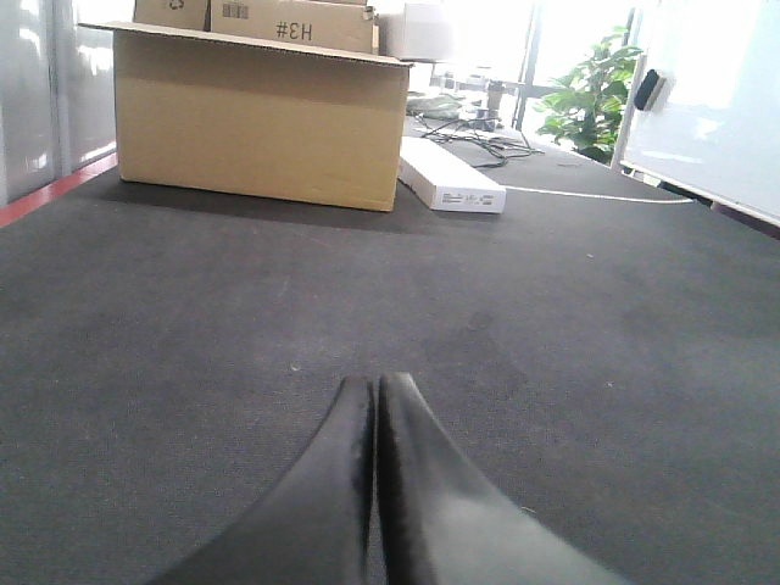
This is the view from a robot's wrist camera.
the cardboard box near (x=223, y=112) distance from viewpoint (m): 0.939
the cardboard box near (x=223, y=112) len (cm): 44.2
